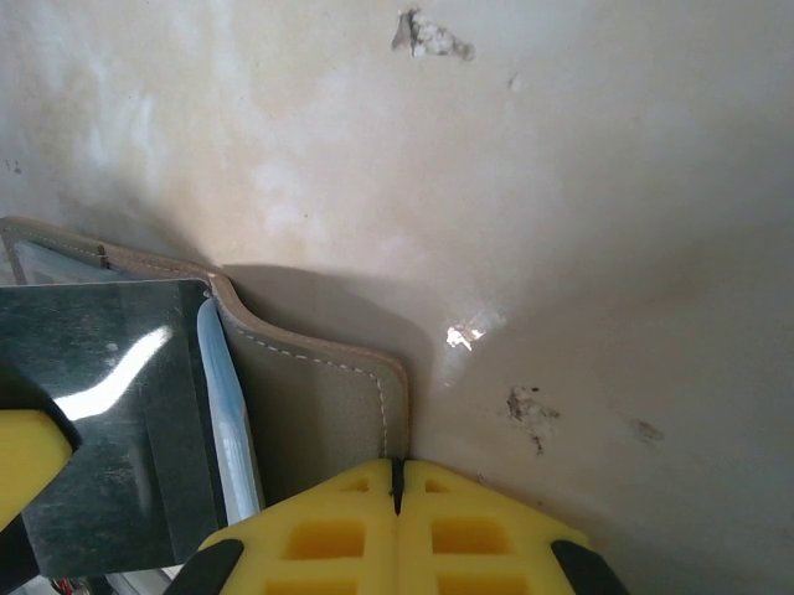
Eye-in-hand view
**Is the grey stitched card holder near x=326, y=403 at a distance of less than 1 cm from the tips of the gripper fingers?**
No.

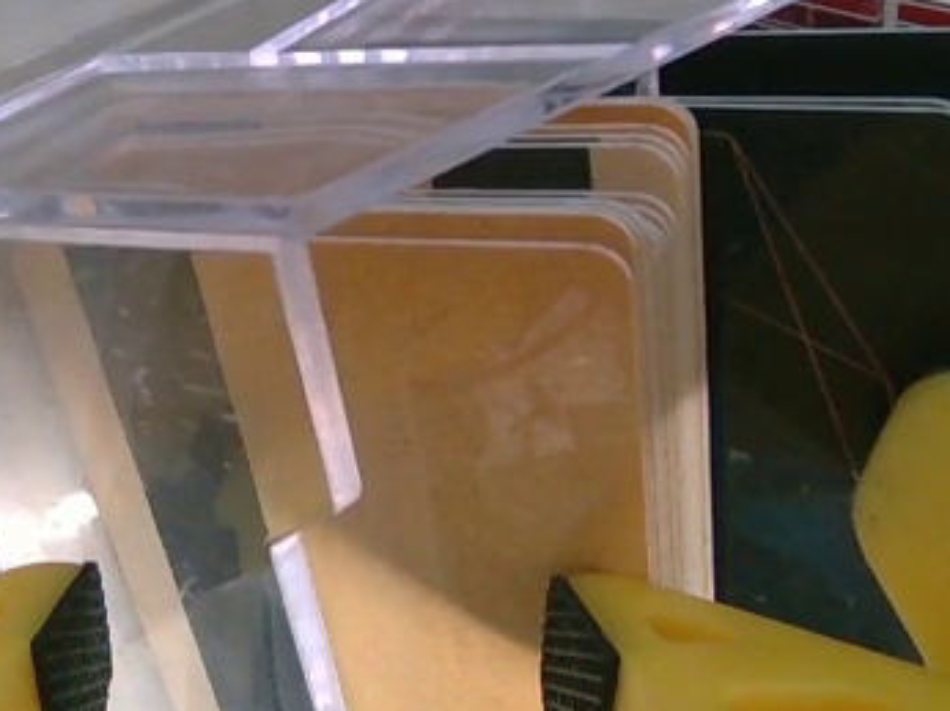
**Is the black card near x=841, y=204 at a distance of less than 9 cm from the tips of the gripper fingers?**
Yes.

